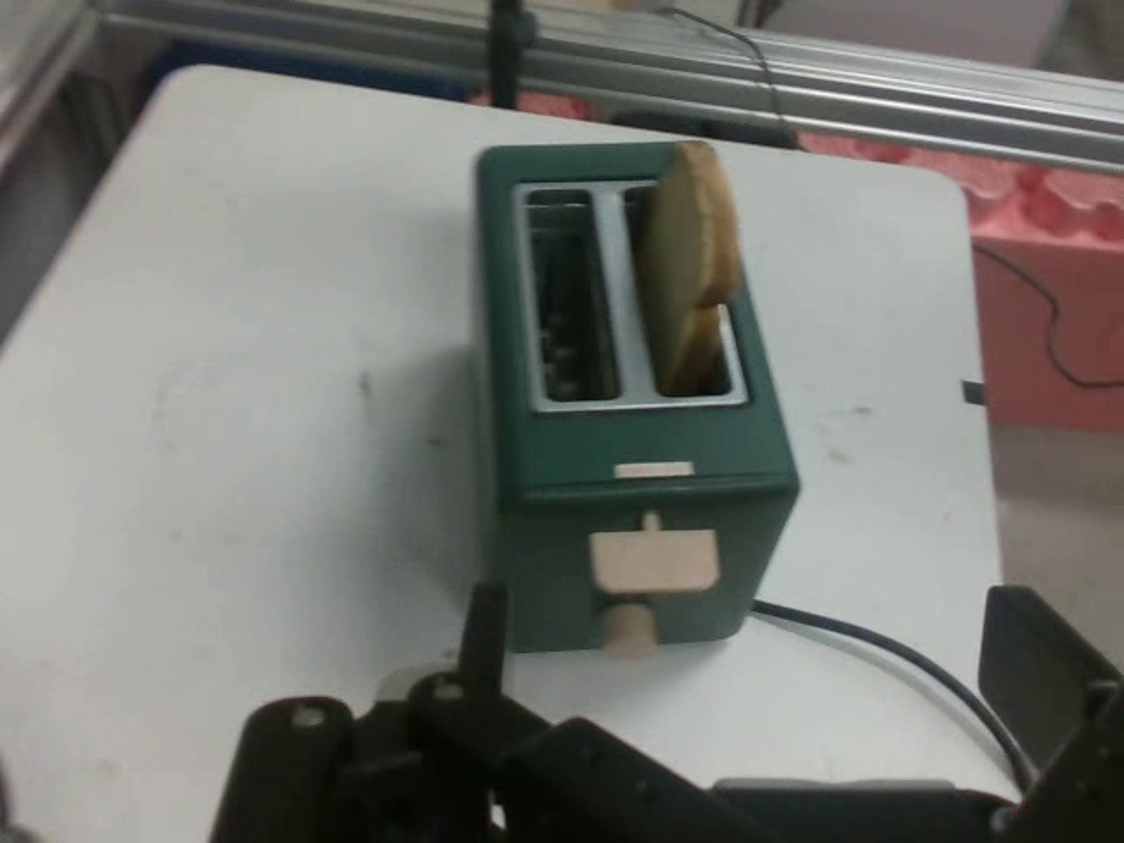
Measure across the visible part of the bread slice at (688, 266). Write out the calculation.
Actual size ≈ 11.0 cm
Edge pixels: (688, 141), (688, 394)
Size in pixels = 394 − 141 = 253 px
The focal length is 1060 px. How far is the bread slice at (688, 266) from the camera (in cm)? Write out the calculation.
Distance = focal length × actual size ÷ size in pixels = 1060 × 11.0 ÷ 253 = 46.1 cm
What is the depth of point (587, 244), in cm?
53.2
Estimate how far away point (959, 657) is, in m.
0.566
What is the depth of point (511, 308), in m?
0.477
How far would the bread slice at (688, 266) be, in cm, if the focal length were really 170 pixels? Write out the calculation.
Distance = focal length × actual size ÷ size in pixels = 170 × 11.0 ÷ 253 = 7.4 cm
